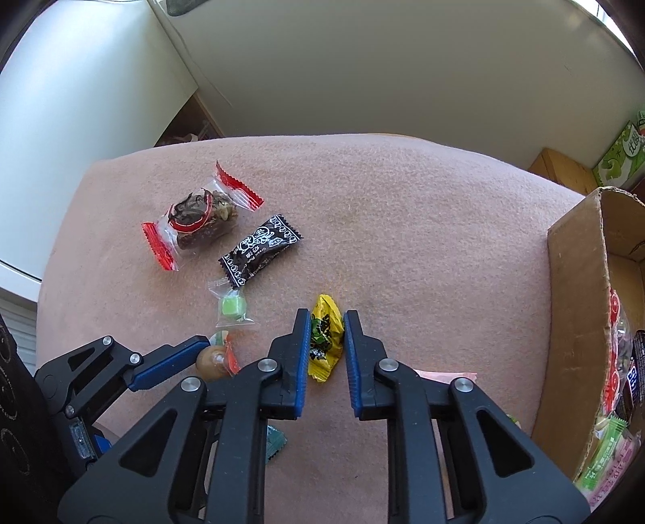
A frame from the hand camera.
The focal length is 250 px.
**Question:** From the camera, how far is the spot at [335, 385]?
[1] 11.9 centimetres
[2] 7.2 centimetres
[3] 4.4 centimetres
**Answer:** 1

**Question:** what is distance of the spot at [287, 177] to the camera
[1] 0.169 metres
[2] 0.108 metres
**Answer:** 1

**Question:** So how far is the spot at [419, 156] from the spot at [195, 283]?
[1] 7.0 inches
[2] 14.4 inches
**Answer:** 1

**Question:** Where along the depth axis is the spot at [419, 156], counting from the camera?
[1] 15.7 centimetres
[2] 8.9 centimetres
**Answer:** 1

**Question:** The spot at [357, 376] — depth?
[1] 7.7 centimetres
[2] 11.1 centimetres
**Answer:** 1

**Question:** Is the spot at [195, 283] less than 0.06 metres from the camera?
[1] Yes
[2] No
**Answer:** 2

